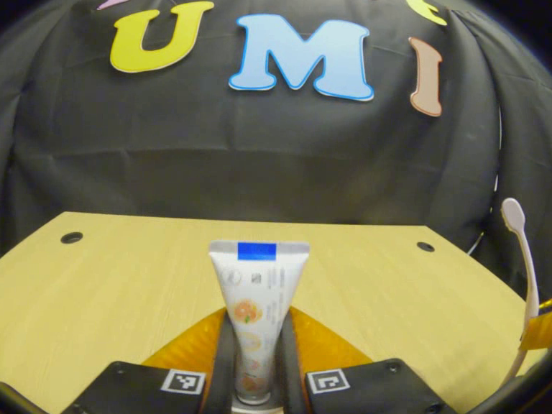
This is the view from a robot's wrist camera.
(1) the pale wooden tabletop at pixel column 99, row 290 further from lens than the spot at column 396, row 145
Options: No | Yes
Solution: No
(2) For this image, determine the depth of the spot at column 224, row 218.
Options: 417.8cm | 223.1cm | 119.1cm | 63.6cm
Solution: 63.6cm
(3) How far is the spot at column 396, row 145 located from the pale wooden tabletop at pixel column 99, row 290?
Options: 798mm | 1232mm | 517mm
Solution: 798mm
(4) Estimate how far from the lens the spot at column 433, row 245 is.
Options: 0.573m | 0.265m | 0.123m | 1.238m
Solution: 0.573m
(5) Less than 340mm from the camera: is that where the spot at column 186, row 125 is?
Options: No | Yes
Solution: No
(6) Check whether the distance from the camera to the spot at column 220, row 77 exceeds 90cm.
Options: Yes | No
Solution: No
